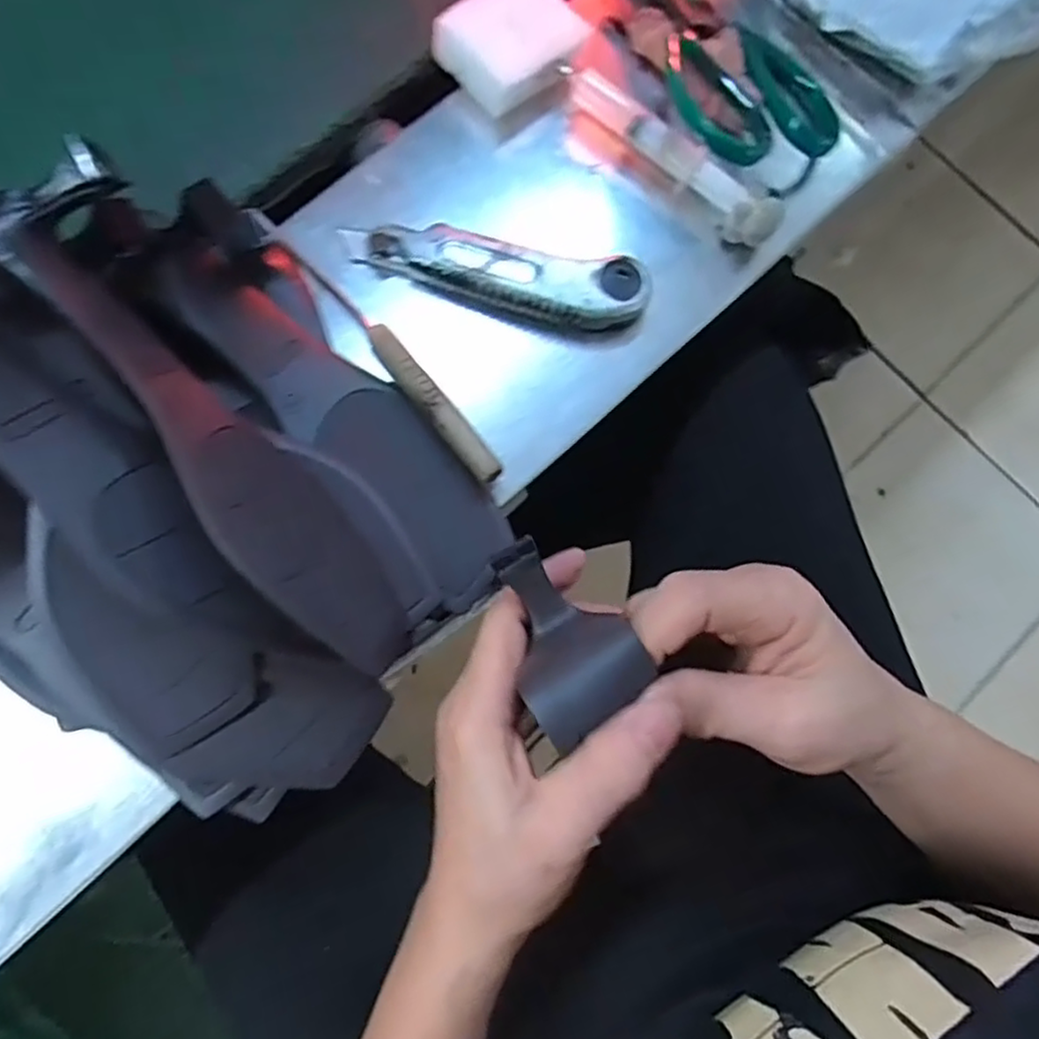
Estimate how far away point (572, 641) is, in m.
0.245
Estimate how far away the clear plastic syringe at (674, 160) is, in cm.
38.7
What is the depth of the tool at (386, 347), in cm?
36.0
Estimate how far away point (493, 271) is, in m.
0.357
